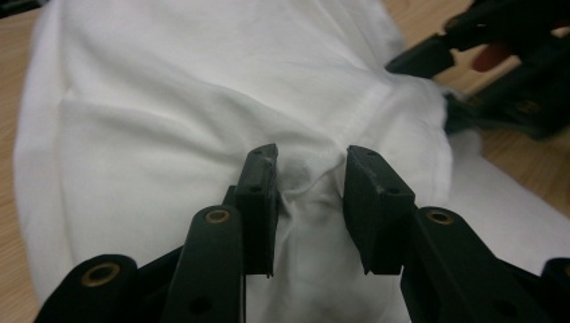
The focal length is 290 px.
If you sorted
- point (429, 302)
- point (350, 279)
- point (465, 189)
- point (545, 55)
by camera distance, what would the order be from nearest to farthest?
1. point (429, 302)
2. point (350, 279)
3. point (545, 55)
4. point (465, 189)

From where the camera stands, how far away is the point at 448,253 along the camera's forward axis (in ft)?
0.198

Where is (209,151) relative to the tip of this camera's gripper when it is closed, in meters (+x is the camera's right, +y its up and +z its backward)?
(-0.048, 0.013, -0.032)

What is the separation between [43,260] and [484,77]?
1.048 ft

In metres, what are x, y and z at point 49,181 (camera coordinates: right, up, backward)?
(-0.120, -0.010, -0.148)

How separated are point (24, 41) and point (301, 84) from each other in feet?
1.016

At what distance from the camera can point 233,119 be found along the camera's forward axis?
14.5 cm

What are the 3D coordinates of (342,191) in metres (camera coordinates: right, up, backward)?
(0.024, -0.013, -0.124)

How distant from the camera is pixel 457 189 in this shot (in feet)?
0.580

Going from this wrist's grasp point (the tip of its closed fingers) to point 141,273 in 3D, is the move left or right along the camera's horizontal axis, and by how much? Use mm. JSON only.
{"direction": "left", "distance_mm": 40}

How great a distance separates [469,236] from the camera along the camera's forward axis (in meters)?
0.066

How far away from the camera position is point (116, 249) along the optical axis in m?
0.124

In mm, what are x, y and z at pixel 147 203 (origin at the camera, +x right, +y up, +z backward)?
(-63, -19, -134)

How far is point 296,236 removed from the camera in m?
0.106

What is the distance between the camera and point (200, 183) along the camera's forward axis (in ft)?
0.456

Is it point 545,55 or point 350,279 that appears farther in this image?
point 545,55

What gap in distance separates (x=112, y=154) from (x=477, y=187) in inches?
8.26

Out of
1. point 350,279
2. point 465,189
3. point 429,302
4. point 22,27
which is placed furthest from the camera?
point 22,27

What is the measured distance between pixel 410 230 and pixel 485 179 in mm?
139

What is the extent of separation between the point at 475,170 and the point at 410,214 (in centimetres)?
14.0

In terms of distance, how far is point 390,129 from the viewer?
5.76 inches

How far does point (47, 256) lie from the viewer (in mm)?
129

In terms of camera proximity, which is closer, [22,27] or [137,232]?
[137,232]

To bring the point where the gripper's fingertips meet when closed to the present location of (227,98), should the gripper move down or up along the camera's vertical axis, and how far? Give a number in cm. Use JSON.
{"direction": "up", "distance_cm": 3.9}

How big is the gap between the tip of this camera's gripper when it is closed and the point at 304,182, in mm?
9

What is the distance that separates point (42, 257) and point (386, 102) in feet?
0.587

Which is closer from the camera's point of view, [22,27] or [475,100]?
[475,100]
